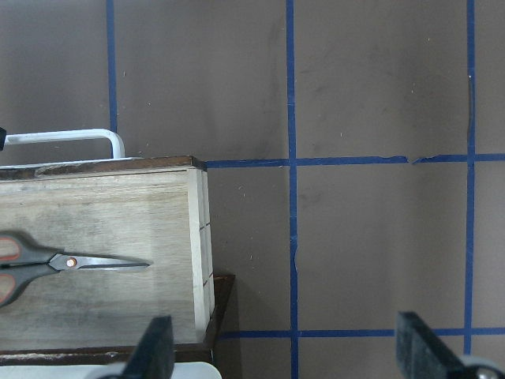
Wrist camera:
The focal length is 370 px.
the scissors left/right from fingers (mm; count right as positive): -256
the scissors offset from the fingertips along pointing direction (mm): 220
